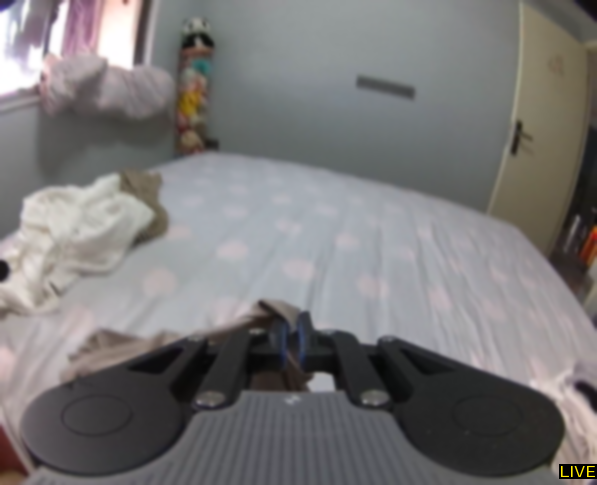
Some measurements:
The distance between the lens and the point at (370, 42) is 1.47 m.
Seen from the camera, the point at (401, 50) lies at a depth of 1.43 m.
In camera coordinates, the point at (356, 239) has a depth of 0.70 m.
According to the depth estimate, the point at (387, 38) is 1.42 m from the camera.
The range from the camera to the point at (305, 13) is 1.47 m.
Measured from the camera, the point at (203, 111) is 1.94 m away.
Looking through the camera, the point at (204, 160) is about 1.23 m away.
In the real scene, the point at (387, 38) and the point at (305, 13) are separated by 0.62 m, point to point.
